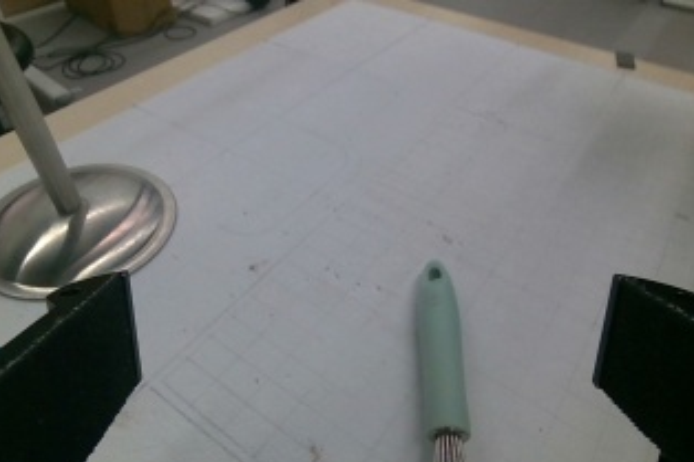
- the mint-green handle grasp width (millimeters): 23
